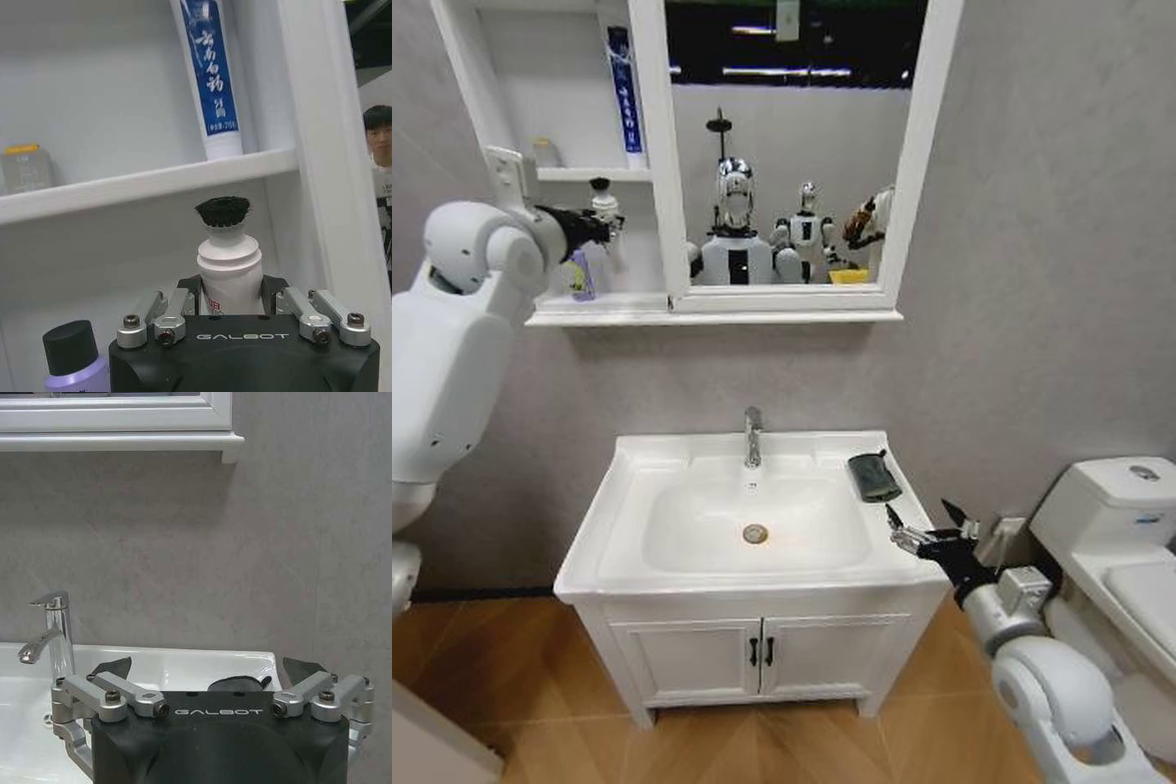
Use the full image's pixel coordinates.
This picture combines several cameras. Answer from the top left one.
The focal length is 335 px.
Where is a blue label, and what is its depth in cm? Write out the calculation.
Position in the image: (211, 77)
Edges: (194, 68), (225, 63)
Size in pixels = √((225 - 194)² + (68 - 63)²) = 31 px
Physical size ≈ 2.6 cm
Depth = focal length × physical size / size in pixels = 335 × 2.6 / 31 = 28.1 cm
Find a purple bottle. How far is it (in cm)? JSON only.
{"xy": [76, 375], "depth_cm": 23.0}
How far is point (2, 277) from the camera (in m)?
0.30
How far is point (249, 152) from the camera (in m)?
0.33
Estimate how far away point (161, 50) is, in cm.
31.6
